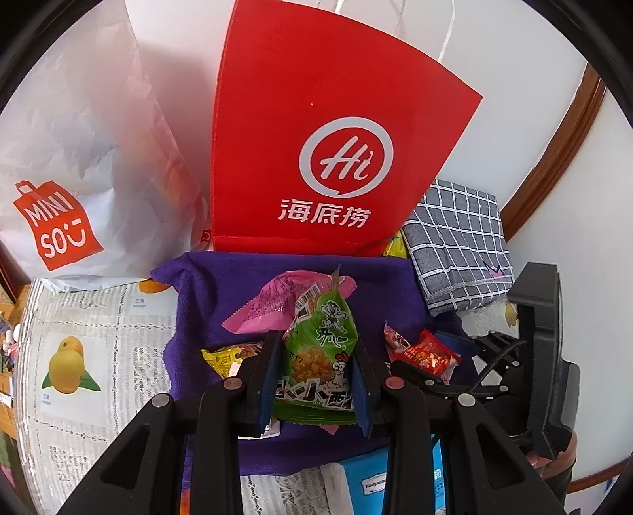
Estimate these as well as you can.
| more remote of point (231,326) and the green snack packet @ (323,352) | Point (231,326) |
| camera-to-point (115,340) distance | 18.1 cm |
| point (326,180) distance from lens | 20.6 cm |
| point (248,262) z distance from camera | 25.2 cm |
